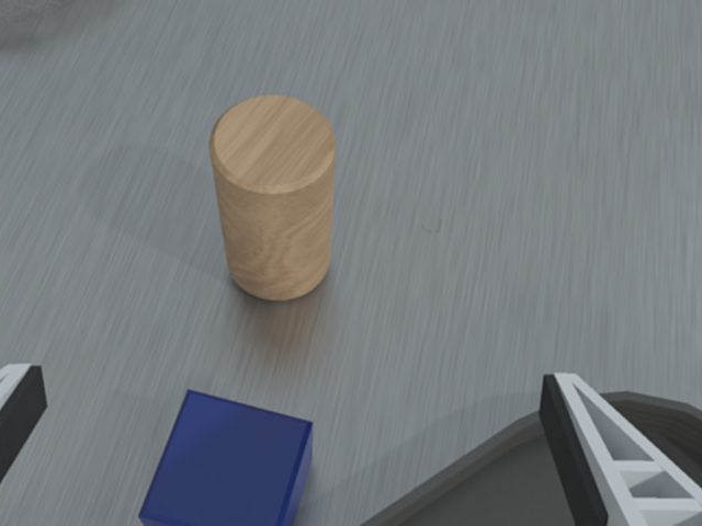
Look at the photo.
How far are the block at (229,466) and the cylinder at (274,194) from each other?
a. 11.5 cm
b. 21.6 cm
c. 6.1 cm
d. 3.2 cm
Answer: c
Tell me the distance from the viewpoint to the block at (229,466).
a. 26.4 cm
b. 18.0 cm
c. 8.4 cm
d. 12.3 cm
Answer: b
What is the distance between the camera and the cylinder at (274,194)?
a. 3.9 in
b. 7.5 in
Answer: b
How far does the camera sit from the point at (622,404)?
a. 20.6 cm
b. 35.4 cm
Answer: a
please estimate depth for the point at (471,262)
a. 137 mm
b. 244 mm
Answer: b
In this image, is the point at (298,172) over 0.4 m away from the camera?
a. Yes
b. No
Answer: b
